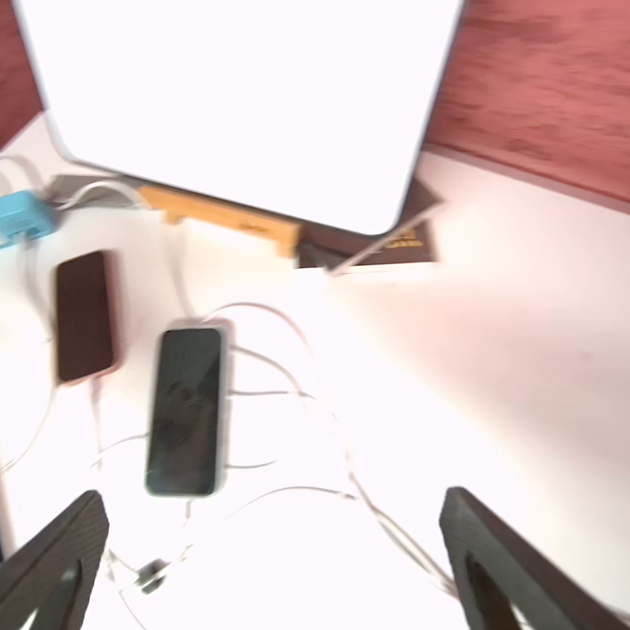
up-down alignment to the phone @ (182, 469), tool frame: 7.0 in down.
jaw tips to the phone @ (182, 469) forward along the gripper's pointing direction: 6.5 in.
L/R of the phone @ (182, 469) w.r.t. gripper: Left.
